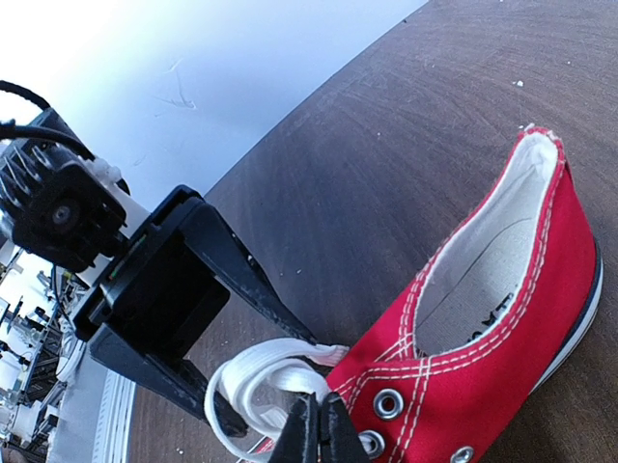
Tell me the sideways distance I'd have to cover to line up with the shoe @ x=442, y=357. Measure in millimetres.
Right by 35 millimetres
